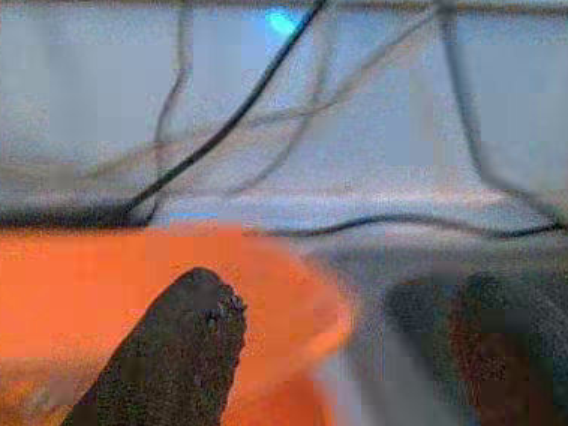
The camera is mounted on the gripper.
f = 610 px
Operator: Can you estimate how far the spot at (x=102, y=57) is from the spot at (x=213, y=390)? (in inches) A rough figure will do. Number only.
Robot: 18
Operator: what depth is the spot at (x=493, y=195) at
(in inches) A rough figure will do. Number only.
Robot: 22
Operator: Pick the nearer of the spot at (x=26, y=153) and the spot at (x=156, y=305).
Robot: spot at (x=156, y=305)
